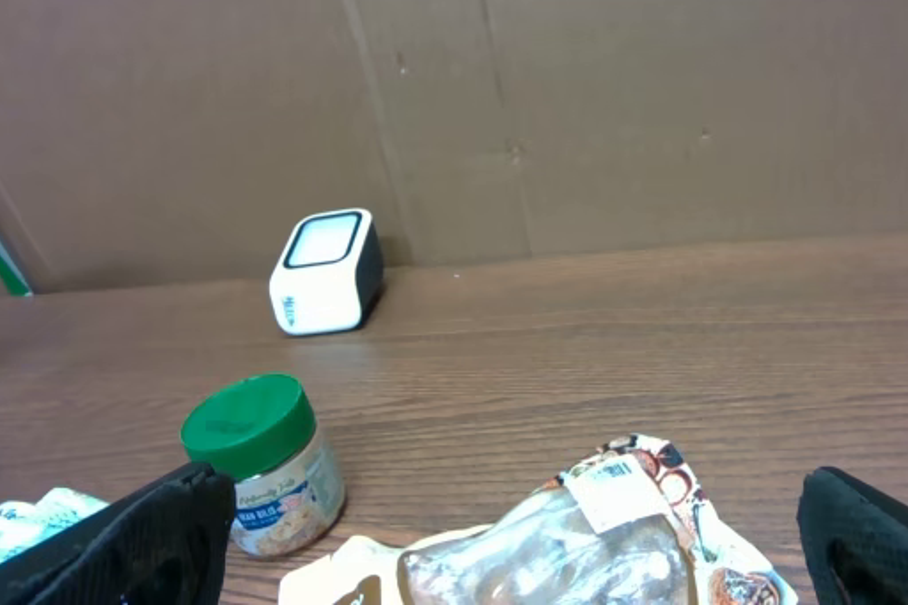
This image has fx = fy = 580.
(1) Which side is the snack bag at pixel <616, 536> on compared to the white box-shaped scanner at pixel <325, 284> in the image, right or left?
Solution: right
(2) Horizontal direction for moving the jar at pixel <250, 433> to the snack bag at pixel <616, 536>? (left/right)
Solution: right
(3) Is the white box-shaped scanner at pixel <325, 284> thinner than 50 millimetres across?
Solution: no
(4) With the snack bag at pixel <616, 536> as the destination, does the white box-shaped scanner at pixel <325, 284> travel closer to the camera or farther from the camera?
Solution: closer
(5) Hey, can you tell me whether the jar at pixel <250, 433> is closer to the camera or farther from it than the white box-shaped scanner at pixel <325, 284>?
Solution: closer
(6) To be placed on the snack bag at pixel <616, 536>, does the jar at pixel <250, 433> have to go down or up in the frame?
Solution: down
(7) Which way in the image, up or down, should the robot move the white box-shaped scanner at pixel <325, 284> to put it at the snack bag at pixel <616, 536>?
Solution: down
